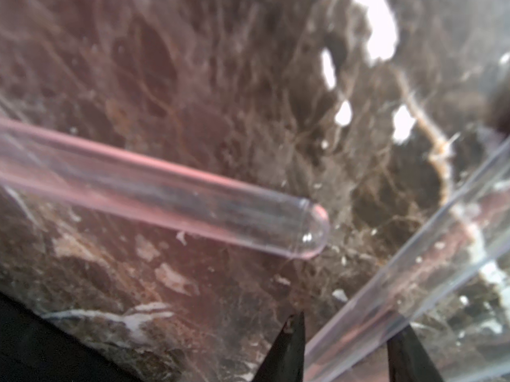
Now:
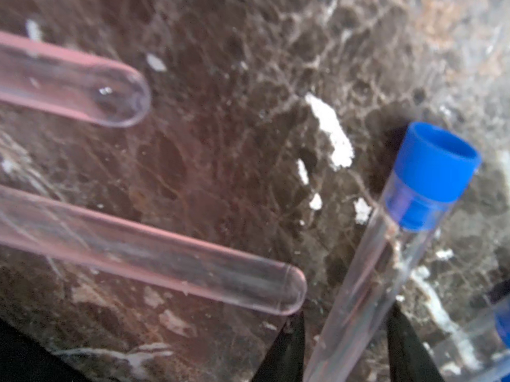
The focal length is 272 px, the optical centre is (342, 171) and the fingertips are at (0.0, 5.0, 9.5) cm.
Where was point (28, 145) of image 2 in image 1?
out of view
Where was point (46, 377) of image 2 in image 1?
[38, 344]
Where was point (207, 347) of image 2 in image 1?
[211, 307]
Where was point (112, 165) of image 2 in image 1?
[82, 70]
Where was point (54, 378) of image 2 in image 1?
[45, 343]
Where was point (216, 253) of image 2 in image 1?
[219, 187]
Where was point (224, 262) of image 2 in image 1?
[228, 198]
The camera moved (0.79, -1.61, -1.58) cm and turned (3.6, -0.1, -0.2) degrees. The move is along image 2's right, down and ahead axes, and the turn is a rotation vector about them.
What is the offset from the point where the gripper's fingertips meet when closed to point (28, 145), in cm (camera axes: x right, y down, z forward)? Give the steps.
Same point in image 1: out of view, so can't triangulate
Depth by eye ≈ 7.8 cm
Right of the camera = (x - centre x) · depth / focal length = (28 - 342) · 7.8 / 272 = -9.0 cm
Down from the camera = (y - centre y) · depth / focal length = (145 - 171) · 7.8 / 272 = -0.7 cm
From the fingertips = (right, down, depth) - fingertips = (-9.0, -0.7, 7.8) - (0.0, 5.0, 9.5) = (-9.0, -5.7, -1.7) cm
If I closed now, would that point be between the fingertips? no
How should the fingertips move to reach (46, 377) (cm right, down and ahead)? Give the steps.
Same point in image 1: (38, 344)
Lens distortion: small
Without the rotation = (38, 344) rotated by (-3.6, 0.1, 0.2) degrees = (25, 368)
Parallax in x = 25 - 46 = -21 px
Pixels from centre = 25 - 342 = -317 px
Depth = (focal length · move right - pixels from centre · move ahead) / parallax = (272 · 0.79 - (-317) · (-1.58)) / (-21) = (214.88 - 500.86) / (-21) = -285.98 / (-21) = 13.6 cm
Right of the camera ≈ -14.9 cm
Down from the camera ≈ 9.7 cm
From the fingertips = (right, down, depth) - fingertips = (-14.9, 9.7, 13.6) - (0.0, 5.0, 9.5) = (-14.9, 4.7, 4.1) cm
If I closed now, would that point be between the fingertips? no
